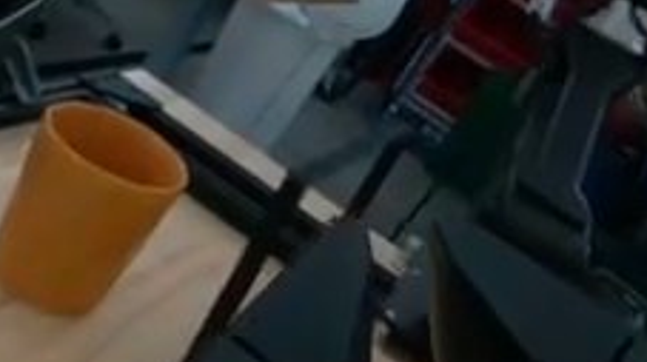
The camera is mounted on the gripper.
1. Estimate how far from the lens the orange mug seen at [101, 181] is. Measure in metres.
Roughly 0.489 metres.
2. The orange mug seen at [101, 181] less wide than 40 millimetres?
no
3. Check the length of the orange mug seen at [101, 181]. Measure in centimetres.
12.1 centimetres.
